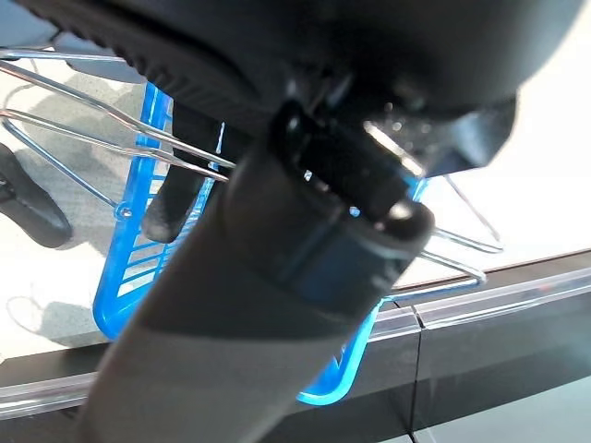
**Question:** Tell me if the spot at (56, 187) is nearer to the camera than 0.2 meters. Yes or no?
**Answer:** No.

**Question:** Determine whether the spot at (56, 253) is positioned farther from the camera than the spot at (26, 126). Yes or no?
**Answer:** Yes.

**Question:** what is distance of the spot at (71, 297) to the camera
Report lengths in meters. Reply in plain English.
**Answer:** I'd estimate 0.462 meters.

**Question:** distance camera the spot at (19, 246)
Report lengths in meters. Reply in plain English.
**Answer:** Close to 0.423 meters.

